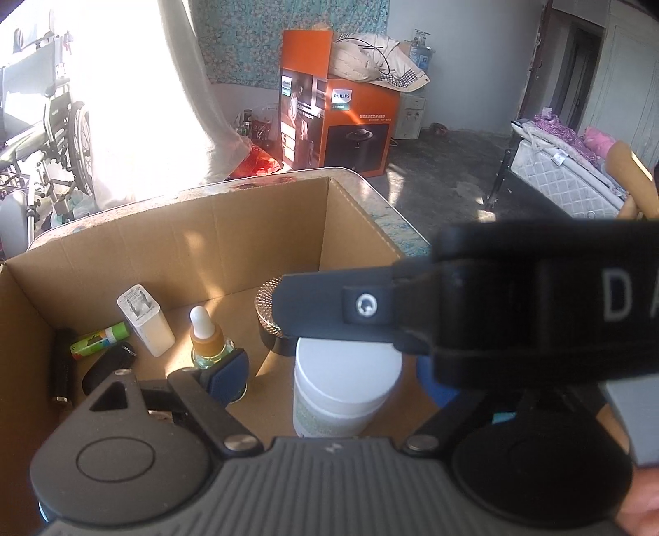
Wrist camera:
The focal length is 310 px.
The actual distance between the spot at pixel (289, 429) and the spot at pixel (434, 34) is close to 104.5 in.
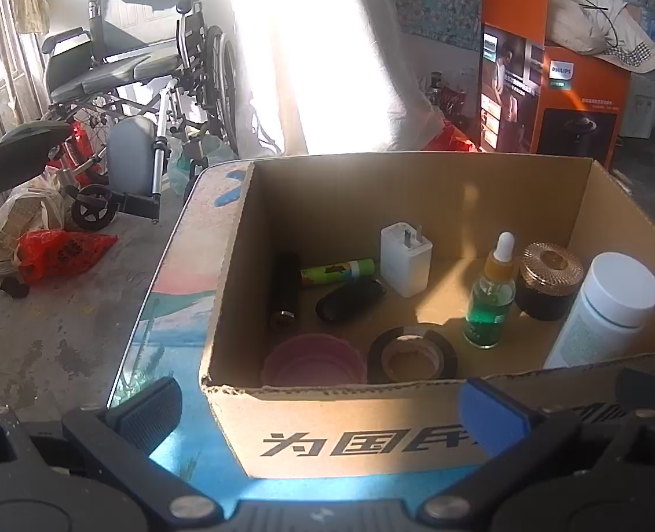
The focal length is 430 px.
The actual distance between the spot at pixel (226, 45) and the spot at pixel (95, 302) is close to 38.5 in.
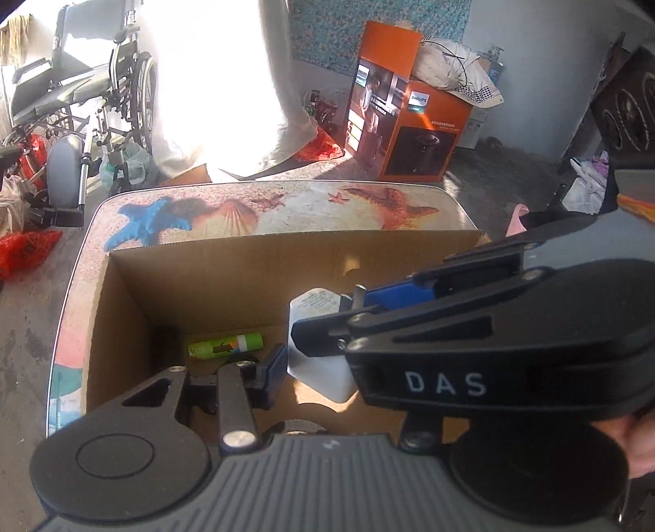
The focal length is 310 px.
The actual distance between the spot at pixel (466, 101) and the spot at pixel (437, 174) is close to 17.7 in.
